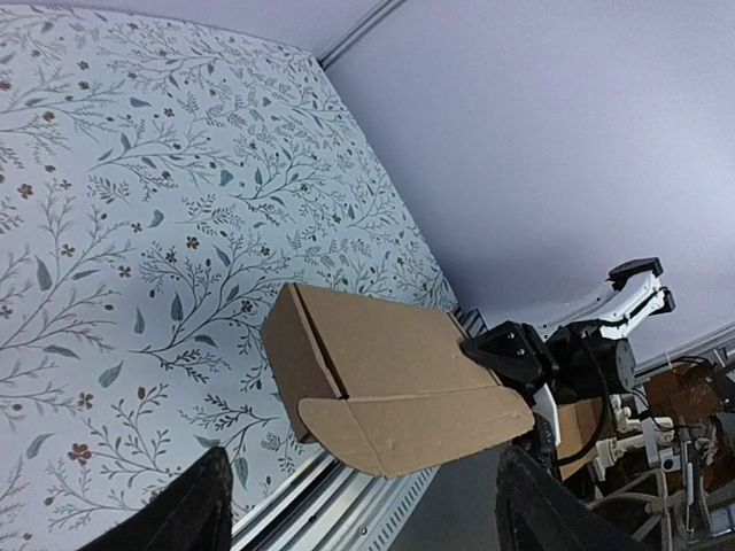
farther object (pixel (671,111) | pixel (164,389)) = Pixel (671,111).
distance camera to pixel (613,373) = 0.337 metres.
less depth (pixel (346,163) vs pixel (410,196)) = Pixel (346,163).
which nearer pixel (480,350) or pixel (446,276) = Pixel (480,350).
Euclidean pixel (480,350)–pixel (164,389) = 0.293 metres.
